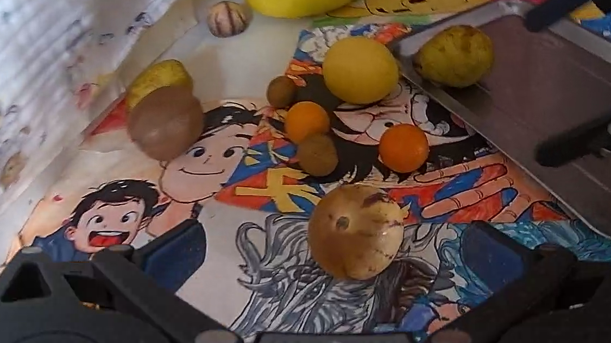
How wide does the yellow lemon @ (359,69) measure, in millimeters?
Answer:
61 mm
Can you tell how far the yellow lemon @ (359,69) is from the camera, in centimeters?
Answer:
31 cm
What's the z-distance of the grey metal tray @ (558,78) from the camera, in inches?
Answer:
13 in
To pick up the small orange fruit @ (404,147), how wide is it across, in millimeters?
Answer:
33 mm
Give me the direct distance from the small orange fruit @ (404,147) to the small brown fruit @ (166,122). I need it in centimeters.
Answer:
18 cm
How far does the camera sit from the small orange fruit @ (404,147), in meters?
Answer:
0.26 m
